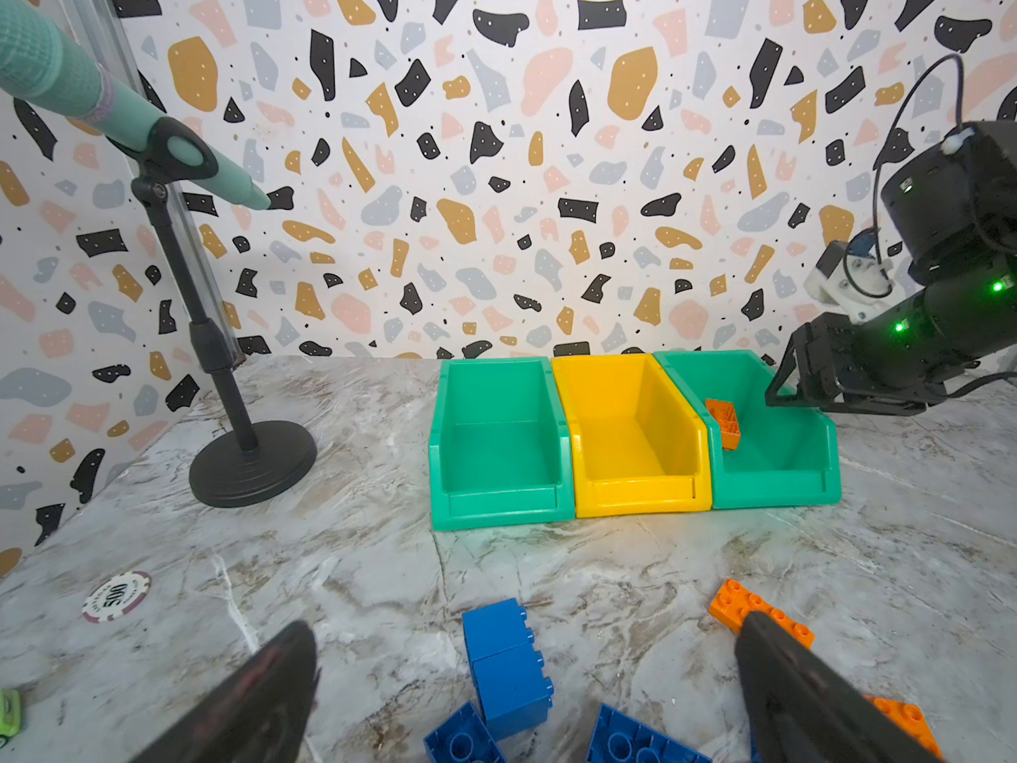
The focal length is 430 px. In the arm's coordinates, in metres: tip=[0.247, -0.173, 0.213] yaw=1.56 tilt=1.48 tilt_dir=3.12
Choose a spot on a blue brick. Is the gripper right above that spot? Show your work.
Blue brick: at (507, 666)
Where the gripper would land: below the image
Gap right in the image ≈ 0.000 m
Gap up in the image ≈ 0.084 m
Image right, in the arm's axes = (cos(yaw), sin(yaw)) = (cos(1.56), sin(1.56)) = (0.011, 1.000)
Image up, in the arm's axes = (-sin(yaw), cos(yaw)) = (-1.000, 0.011)
Move = gap right · image right + gap up · image up = 0.000 · (0.011, 1.000) + 0.084 · (-1.000, 0.011) = (-0.084, 0.001) m
New position = tip + move = (0.247, -0.173) + (-0.084, 0.001) = (0.163, -0.172) m
Distance to move = √((-0.084)² + 0.001²) = 0.084 m
Lined up (within 0.02 m)? 0.084 ≥ 0.02, so no
